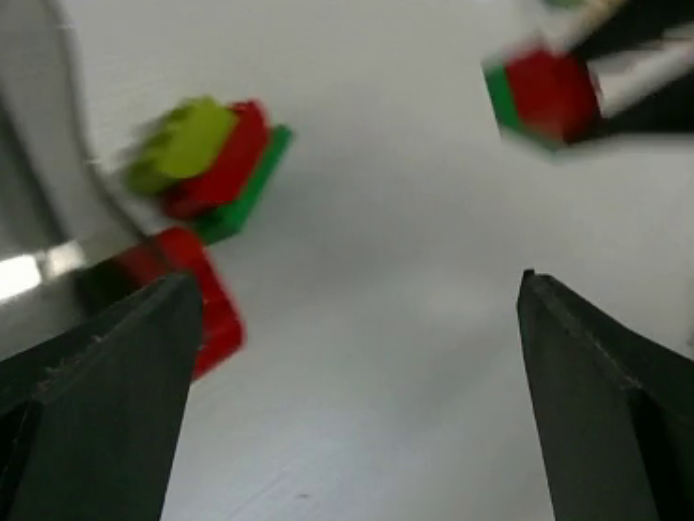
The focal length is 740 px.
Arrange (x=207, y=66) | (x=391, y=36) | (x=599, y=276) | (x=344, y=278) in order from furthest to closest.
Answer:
(x=599, y=276), (x=391, y=36), (x=344, y=278), (x=207, y=66)

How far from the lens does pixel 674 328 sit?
2.061ft

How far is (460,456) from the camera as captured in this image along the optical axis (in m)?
0.438

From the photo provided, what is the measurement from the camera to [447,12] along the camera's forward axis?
519mm

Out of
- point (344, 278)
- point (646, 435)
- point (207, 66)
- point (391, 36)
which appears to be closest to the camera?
point (646, 435)

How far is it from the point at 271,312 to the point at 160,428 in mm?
243

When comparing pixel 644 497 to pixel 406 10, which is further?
pixel 406 10

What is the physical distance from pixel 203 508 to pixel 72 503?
25.0cm

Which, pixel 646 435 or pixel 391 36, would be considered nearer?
pixel 646 435

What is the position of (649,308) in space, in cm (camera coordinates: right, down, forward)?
(25.6, 4.0, 61.0)

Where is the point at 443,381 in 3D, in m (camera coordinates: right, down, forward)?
(0.058, 0.071, 0.441)

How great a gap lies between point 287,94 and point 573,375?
327 millimetres

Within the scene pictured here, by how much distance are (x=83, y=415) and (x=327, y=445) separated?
291 mm

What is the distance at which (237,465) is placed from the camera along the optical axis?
34.9 centimetres

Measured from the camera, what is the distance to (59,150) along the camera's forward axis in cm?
32.4

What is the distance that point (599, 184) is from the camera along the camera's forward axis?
0.600m

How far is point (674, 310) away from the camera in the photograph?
0.636 meters

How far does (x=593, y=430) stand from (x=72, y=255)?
26.6 centimetres

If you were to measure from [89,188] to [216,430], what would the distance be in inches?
4.83

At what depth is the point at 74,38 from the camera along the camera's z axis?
33.7 cm

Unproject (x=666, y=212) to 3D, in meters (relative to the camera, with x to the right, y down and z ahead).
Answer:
(0.298, -0.044, 0.665)

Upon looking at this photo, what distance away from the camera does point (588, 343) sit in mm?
103

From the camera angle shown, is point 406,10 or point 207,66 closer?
point 207,66
